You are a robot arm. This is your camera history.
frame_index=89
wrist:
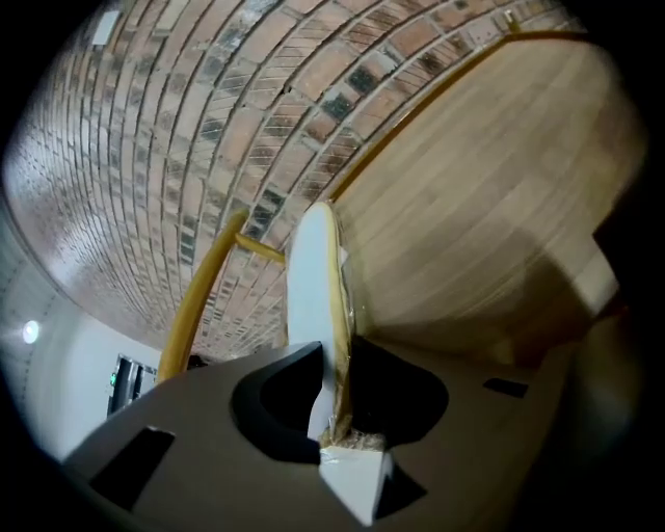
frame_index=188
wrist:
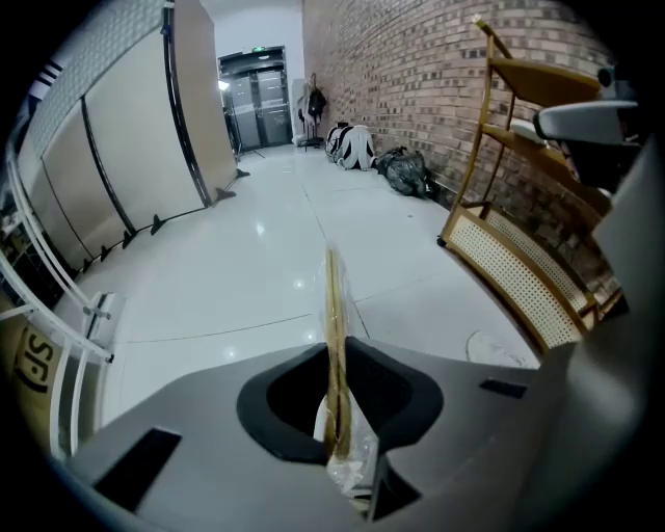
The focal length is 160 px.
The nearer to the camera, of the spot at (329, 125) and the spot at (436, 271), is the spot at (436, 271).
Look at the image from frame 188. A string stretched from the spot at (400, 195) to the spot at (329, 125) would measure 94.2 inches.
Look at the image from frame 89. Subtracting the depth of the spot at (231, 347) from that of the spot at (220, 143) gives -41.9 inches.
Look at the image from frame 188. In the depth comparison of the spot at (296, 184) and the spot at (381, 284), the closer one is the spot at (381, 284).
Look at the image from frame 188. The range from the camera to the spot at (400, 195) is 36.0 inches.
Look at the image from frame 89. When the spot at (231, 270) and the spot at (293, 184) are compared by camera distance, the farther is the spot at (231, 270).
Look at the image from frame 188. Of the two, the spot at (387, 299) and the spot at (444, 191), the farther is the spot at (444, 191).
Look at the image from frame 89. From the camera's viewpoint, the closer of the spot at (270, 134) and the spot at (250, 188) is the spot at (270, 134).
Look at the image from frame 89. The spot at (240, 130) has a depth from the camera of 8.4 inches.
